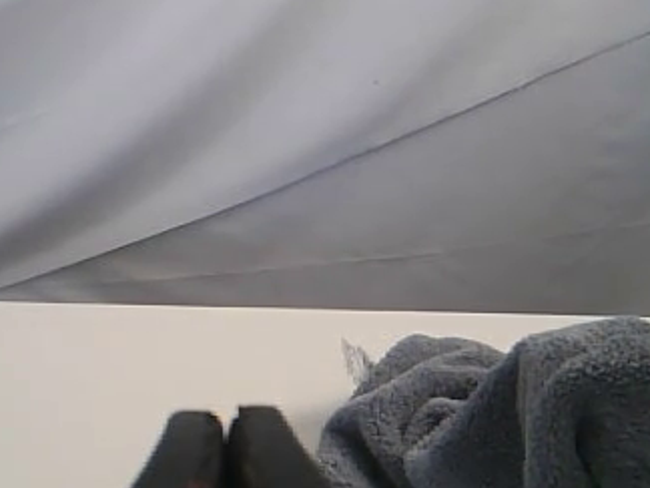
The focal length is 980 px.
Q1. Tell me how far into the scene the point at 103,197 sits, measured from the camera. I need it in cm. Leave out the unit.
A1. 73.2

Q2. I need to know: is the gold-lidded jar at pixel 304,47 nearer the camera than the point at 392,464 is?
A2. gold-lidded jar not visible

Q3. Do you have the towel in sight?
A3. yes

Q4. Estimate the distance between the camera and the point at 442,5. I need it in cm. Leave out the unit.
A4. 72.3

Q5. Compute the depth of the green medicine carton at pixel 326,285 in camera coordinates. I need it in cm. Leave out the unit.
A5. green medicine carton not found

